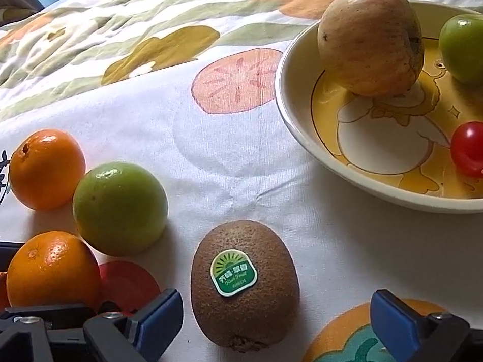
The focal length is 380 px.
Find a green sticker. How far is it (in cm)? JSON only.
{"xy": [233, 273], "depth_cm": 15.6}
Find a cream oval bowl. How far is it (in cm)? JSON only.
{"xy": [300, 71], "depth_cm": 24.2}
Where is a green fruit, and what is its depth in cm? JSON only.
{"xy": [120, 202], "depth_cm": 18.6}
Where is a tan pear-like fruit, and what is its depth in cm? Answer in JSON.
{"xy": [368, 37], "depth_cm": 19.2}
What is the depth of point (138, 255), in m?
0.21
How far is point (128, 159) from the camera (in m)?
0.26
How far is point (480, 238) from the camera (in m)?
0.18
